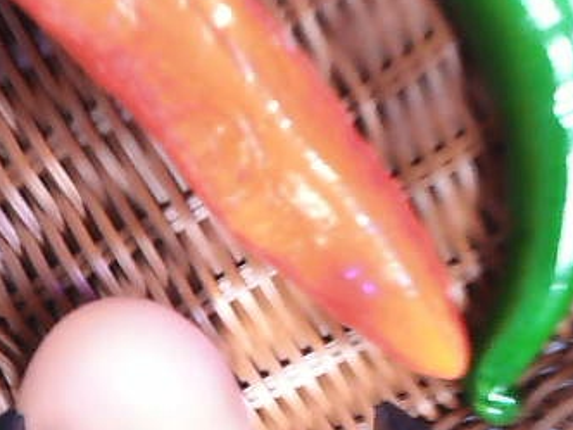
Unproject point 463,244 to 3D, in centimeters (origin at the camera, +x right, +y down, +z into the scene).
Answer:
(3.8, 0.6, 17.3)

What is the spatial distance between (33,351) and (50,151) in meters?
0.04

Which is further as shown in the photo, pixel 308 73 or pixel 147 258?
pixel 147 258

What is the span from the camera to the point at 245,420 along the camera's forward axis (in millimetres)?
145

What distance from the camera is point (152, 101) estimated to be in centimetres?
13.2

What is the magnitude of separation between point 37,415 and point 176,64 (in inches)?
2.54

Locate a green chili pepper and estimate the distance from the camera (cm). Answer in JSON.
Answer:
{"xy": [527, 83], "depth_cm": 14.9}

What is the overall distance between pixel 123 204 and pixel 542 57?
3.35 inches

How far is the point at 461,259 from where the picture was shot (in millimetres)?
173

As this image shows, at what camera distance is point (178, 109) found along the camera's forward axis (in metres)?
0.13

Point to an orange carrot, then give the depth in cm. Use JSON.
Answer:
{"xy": [190, 83], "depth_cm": 13.1}

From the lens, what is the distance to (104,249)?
16.3cm

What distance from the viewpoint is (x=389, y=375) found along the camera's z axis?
17.7 cm

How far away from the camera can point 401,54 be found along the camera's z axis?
0.17 m

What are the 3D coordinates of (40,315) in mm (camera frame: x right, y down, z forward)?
(-53, 22, 164)

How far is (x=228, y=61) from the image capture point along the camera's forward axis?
13.1 centimetres

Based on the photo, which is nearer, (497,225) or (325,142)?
(325,142)

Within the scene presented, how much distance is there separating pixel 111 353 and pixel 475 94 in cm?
9.2

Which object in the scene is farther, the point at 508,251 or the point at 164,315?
the point at 508,251
